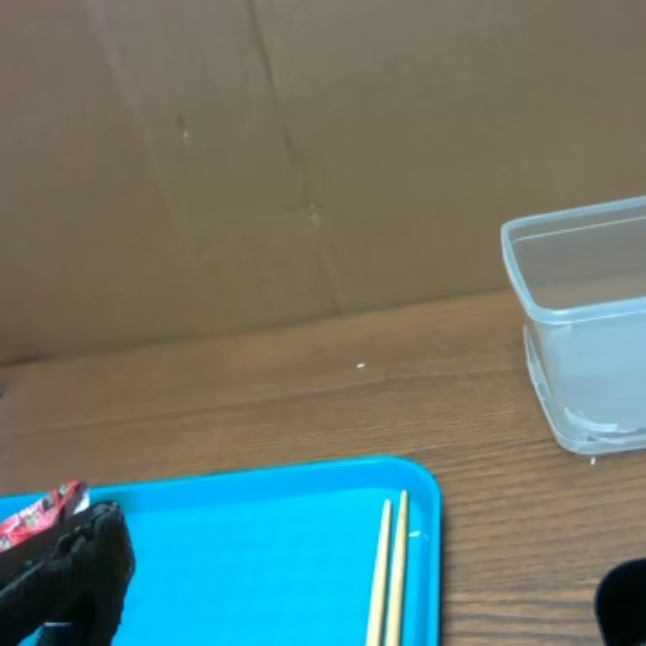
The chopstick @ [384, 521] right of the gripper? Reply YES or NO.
NO
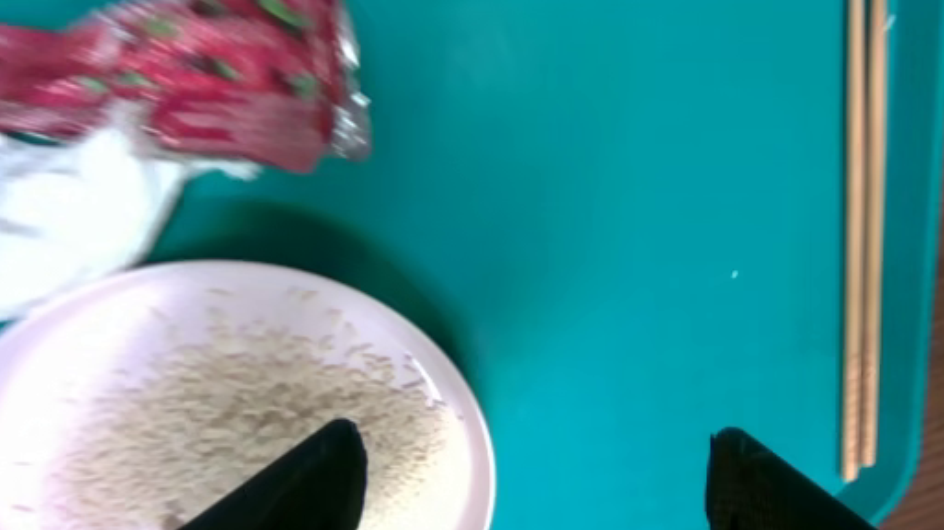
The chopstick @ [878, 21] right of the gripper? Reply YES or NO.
YES
